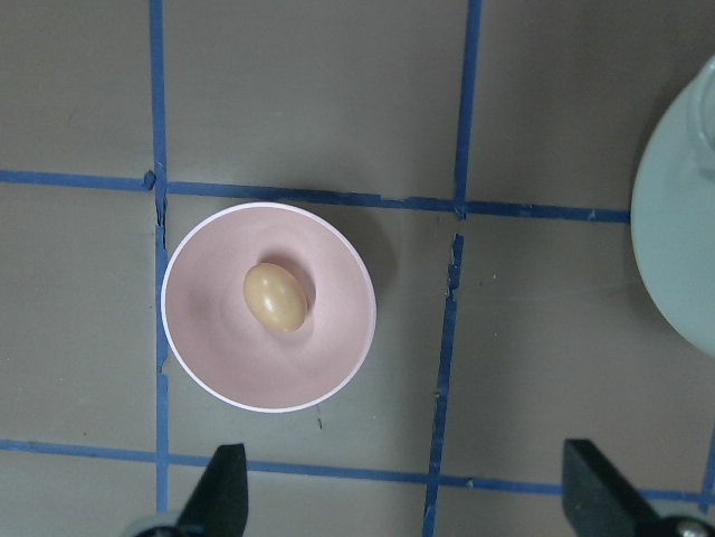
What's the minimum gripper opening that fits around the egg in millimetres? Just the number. 57
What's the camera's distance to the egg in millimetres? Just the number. 383
